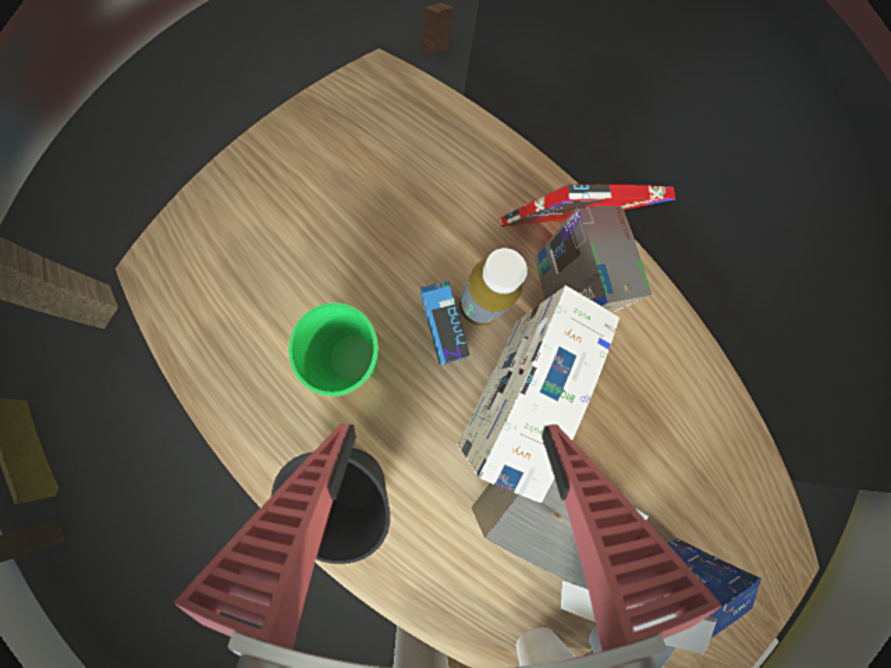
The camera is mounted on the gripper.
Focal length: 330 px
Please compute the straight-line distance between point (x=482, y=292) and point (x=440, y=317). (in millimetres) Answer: Approx. 62 millimetres
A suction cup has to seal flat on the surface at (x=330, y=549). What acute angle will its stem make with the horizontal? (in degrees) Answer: Approx. 9 degrees
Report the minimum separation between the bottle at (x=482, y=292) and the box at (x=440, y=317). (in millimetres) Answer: Approx. 8 millimetres
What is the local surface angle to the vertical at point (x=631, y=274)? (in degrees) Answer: Approx. 90 degrees
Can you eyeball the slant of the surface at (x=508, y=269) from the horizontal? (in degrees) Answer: Approx. 0 degrees
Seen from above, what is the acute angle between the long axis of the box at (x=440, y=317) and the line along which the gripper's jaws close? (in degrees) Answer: Approx. 74 degrees
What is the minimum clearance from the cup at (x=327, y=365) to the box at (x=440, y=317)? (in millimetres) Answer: Approx. 51 millimetres
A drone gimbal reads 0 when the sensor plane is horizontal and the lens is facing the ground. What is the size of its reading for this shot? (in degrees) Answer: Approx. 10 degrees
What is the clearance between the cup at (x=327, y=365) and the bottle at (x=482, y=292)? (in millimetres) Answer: Approx. 81 millimetres
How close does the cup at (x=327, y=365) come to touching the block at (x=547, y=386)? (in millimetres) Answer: Approx. 93 millimetres
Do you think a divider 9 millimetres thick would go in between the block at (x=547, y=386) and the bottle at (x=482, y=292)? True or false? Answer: True
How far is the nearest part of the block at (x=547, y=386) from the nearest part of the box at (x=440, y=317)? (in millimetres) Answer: Approx. 30 millimetres
